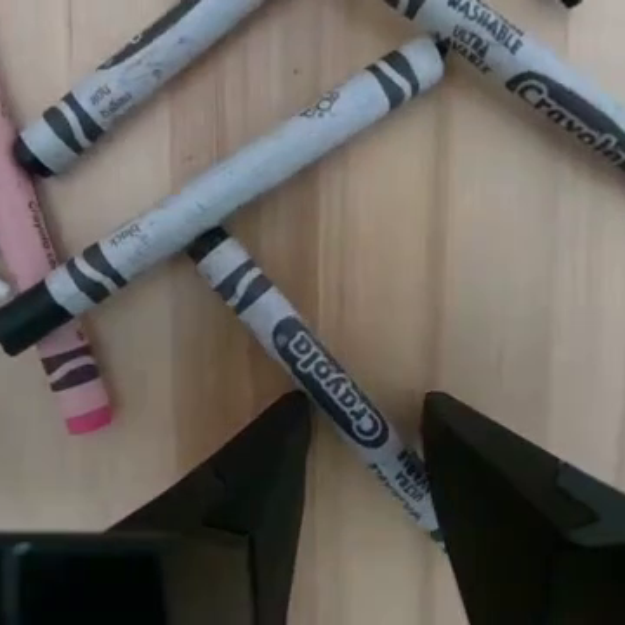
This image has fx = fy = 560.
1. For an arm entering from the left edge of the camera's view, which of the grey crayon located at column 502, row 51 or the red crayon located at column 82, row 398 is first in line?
The red crayon
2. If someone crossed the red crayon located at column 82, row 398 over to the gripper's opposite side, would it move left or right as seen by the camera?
Right
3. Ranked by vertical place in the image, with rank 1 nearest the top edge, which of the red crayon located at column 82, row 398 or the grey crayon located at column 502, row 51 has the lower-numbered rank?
The grey crayon
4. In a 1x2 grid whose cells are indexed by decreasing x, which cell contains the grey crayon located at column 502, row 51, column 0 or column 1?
Column 0
